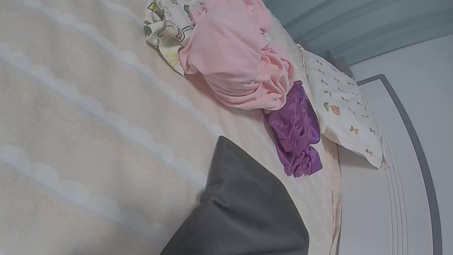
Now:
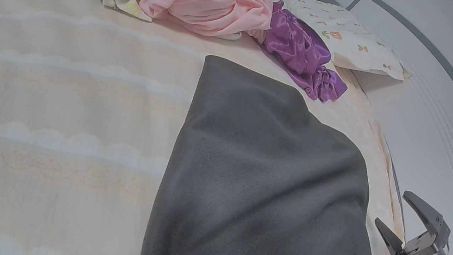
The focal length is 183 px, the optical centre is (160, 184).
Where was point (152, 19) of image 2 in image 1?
[184, 74]
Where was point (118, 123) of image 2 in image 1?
[134, 190]
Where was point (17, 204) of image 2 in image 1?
[45, 246]
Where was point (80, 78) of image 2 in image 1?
[111, 135]
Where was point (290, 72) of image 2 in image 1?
[278, 148]
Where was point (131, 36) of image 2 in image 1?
[162, 92]
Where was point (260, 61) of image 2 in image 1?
[258, 135]
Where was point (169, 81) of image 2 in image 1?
[181, 154]
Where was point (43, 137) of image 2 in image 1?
[72, 190]
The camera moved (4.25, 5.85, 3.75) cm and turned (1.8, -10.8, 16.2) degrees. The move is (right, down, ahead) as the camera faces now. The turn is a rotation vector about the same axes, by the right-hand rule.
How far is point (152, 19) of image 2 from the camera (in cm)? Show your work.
In image 1: (184, 74)
Lens distortion: too large to triangulate
Estimated depth ≈ 18.5 cm
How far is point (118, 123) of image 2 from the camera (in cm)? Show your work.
In image 1: (134, 190)
Lens distortion: small
With the camera's turn undone = (134, 190) rotated by (-1.8, 10.8, -16.2) degrees = (172, 198)
Shift in y = 198 - 123 = 75 px
Pixels from centre = 198 - 184 = 14 px
Depth = (focal length × move down - pixels from centre × move ahead) / shift = (183 × 5.85 - 14 × 3.75) / 75 = (1070.55 - 52.5) / 75 = 1018.05 / 75 = 13.6 cm
